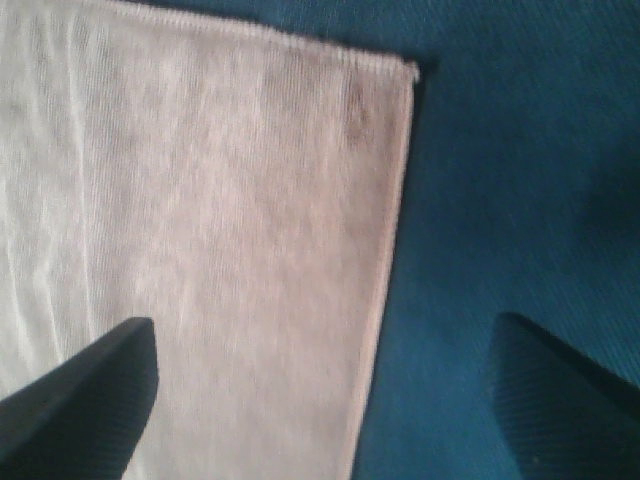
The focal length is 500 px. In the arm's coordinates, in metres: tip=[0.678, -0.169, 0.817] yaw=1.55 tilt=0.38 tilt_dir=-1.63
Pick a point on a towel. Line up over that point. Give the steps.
Towel: at (203, 167)
Spot straight below the gripper: (394, 238)
Error right in the picture ≈ -0.086 m
Error up in the picture ≈ 0.019 m
Picture right, in the arm's axes = (cos(yaw), sin(yaw)) = (cos(1.55), sin(1.55)) = (0.021, 1.000)
Picture up, in the arm's axes = (-sin(yaw), cos(yaw)) = (-1.000, 0.021)
Move = error right × picture right + error up × picture up = -0.086 × (0.021, 1.000) + 0.019 × (-1.000, 0.021) = (-0.021, -0.086) m
Goal = tip + move = (0.678, -0.169) + (-0.021, -0.086) = (0.657, -0.255) m
Length of the move = √((-0.021)² + (-0.086)²) = 0.089 m
Lined up to begin with (within 0.02 m)? 0.089 ≥ 0.02, so no
